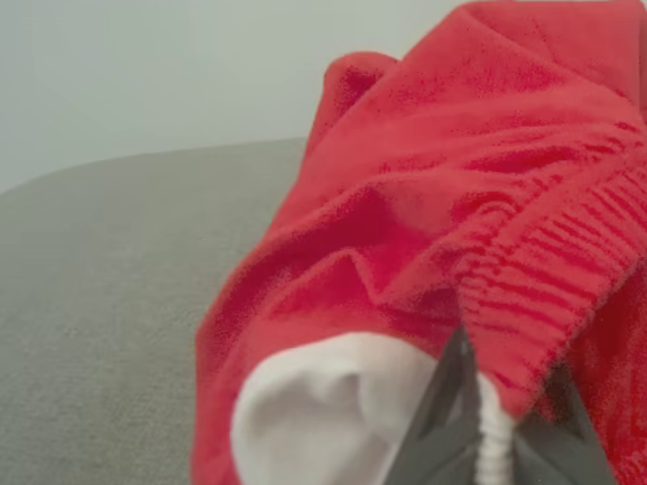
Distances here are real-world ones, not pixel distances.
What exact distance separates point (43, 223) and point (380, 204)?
45.6cm

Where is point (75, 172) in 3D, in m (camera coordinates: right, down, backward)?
(-0.210, -0.059, -0.666)

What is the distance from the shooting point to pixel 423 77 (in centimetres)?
15.9

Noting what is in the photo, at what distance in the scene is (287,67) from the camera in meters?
0.703

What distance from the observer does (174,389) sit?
0.279m

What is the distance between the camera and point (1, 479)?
28.1 centimetres

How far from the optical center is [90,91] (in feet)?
2.841

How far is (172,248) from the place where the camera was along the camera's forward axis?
39.7 centimetres

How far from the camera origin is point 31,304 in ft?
1.321

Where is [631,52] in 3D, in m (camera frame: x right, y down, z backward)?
(0.078, -0.051, -0.157)

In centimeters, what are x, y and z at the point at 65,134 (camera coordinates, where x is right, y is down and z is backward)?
(-30.1, -12.8, -93.0)

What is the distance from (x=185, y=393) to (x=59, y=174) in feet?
1.528

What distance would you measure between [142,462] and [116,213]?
0.268 meters

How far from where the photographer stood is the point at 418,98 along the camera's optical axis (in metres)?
0.158

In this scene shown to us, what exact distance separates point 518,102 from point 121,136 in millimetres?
794

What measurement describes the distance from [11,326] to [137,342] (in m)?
0.103

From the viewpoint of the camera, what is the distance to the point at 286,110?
0.731 m
